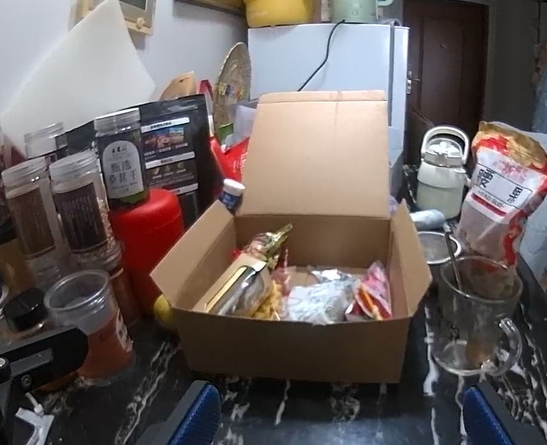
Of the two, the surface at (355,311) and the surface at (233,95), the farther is the surface at (233,95).
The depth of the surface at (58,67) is 489 millimeters.
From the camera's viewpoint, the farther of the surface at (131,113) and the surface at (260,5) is the surface at (260,5).
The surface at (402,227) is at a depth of 446 millimeters.
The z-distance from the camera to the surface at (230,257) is 536 millimeters.
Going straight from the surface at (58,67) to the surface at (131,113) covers 233 millimeters.
